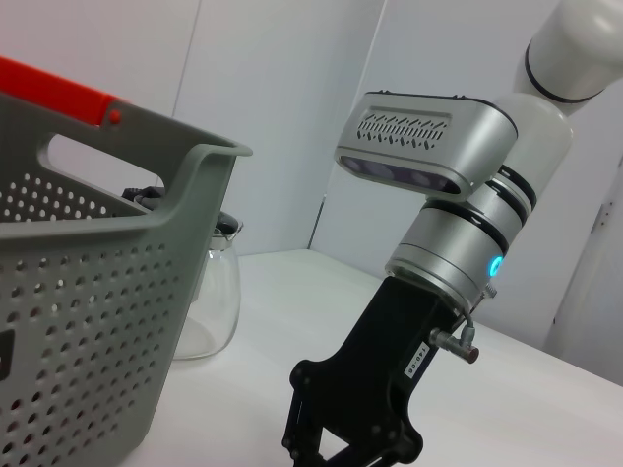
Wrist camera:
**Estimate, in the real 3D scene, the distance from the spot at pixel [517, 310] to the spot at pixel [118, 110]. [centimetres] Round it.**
69

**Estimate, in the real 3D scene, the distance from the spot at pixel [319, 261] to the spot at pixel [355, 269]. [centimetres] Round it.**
7

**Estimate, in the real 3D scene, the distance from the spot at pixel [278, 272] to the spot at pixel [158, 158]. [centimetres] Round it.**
46

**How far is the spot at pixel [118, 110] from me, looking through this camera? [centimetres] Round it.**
40

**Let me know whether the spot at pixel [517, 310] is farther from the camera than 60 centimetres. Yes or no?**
yes

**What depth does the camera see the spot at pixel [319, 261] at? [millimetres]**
970

